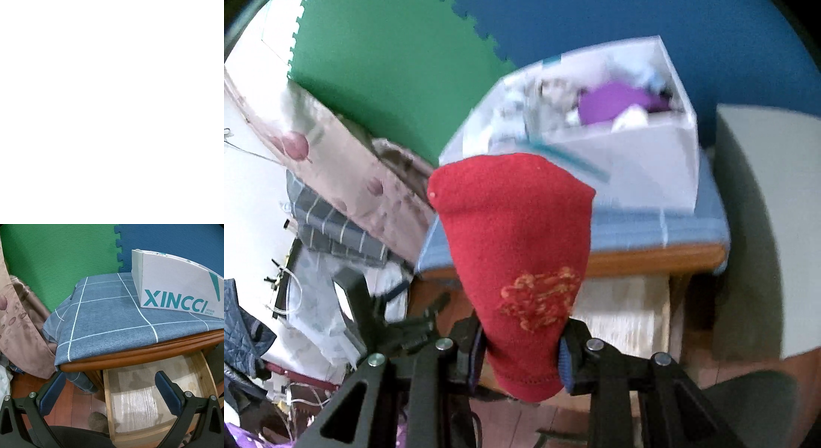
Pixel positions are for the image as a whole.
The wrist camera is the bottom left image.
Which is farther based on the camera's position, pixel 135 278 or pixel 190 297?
pixel 135 278

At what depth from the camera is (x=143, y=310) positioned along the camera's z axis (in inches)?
8.28

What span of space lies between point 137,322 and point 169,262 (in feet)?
0.42

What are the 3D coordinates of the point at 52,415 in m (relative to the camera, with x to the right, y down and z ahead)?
(-0.383, 0.503, 0.451)

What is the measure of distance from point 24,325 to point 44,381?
45.5cm

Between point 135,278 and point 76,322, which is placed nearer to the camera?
point 76,322

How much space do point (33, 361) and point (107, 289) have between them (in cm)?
53.9

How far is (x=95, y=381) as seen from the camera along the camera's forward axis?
12.05 inches

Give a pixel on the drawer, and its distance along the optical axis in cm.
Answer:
(109, 405), 23.2 cm

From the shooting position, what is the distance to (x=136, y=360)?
0.516 ft

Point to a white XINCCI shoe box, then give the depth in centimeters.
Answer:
[180, 288], 16.4 centimeters

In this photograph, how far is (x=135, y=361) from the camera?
159 millimetres

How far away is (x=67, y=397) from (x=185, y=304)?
72.4 centimetres

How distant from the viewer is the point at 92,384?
32.6cm

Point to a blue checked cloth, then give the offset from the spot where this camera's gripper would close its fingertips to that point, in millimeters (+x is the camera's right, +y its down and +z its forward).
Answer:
[111,314], offset (1, -85, 78)

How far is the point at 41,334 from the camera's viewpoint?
0.48m

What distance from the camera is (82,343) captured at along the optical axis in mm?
154

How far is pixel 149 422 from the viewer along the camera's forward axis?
0.771ft

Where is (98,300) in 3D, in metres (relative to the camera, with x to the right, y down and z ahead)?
(-0.034, -0.088, 0.250)

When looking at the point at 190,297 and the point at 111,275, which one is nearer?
the point at 190,297
